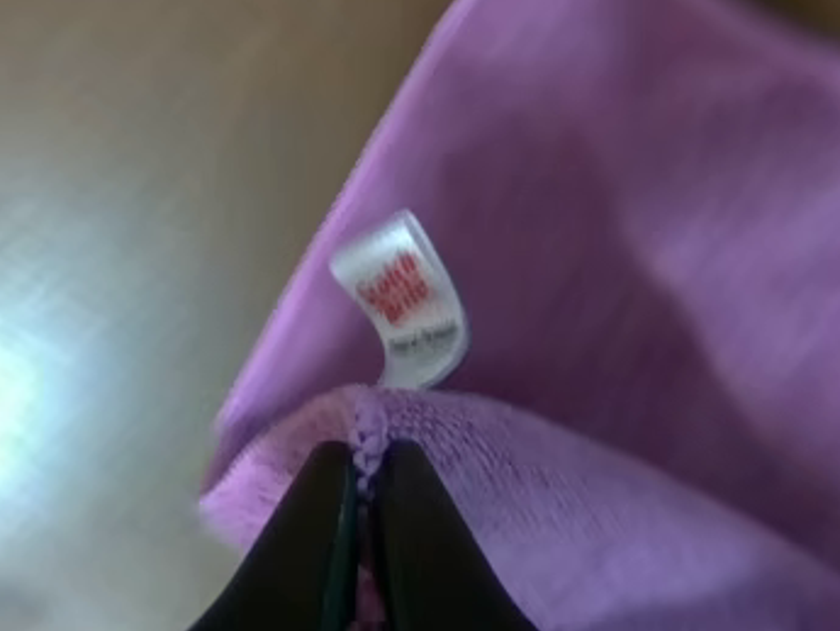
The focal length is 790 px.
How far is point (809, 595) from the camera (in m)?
0.200
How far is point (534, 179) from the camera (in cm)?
18.8
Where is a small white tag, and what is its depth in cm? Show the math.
Pixel: (390, 274)
Edge pixels: (371, 318), (451, 283)
Apparent size = √((451 − 371)² + (318 − 283)²) = 87 px
Actual size ≈ 2.0 cm
Distance from the camera = focal length × actual size / apparent size = 790 × 2.0 / 87 = 18.2 cm
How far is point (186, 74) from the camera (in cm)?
18.4
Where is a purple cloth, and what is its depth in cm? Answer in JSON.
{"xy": [790, 437], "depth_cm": 19.9}
